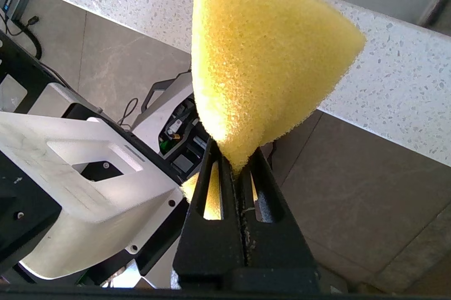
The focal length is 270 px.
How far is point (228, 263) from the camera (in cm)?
7.0
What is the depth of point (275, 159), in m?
1.286
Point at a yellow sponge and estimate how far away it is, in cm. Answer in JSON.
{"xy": [276, 47], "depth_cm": 8.3}
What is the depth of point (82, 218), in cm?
19.9
